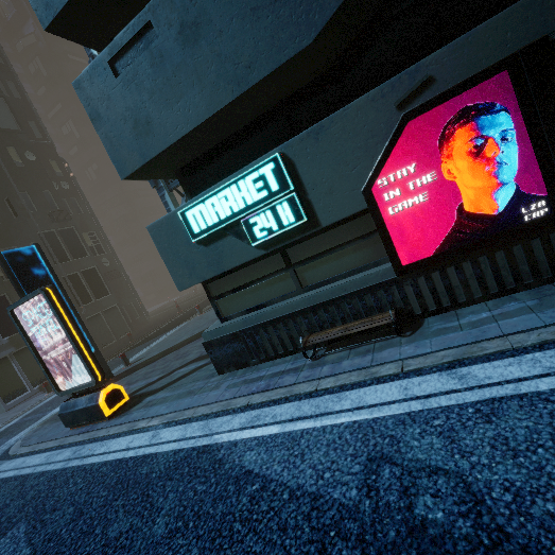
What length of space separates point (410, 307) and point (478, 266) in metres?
1.13

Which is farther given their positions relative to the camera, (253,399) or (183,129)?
(183,129)

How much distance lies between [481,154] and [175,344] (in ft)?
38.4

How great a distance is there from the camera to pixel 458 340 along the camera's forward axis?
4.45 metres

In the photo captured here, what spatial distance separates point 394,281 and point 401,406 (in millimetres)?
2308

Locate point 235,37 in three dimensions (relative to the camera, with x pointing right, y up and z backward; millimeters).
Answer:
(-660, 3701, -5373)

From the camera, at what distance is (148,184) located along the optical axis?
55.4 meters

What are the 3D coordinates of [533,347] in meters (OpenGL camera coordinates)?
(2.83, -0.78, -3.78)

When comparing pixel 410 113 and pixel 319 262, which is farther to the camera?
pixel 319 262

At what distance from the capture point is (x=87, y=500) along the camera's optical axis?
15.6 ft

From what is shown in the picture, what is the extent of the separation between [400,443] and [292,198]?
3873 millimetres

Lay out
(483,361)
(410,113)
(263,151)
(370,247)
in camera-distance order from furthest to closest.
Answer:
(263,151) > (370,247) > (410,113) > (483,361)

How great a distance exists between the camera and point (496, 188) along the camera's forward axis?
15.7 feet

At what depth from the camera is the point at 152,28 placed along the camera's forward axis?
19.1 ft

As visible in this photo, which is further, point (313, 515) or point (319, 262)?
point (319, 262)

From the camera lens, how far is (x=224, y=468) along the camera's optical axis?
4.07 meters

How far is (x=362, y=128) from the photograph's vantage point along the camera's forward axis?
512 cm

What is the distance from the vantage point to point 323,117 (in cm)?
653

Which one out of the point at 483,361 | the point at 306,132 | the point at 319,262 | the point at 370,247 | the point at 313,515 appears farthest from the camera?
the point at 319,262

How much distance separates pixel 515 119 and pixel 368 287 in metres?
2.93

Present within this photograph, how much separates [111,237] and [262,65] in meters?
53.9

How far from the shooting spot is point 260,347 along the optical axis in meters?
6.77

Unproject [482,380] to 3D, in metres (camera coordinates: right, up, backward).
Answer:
(2.16, -1.09, -3.59)
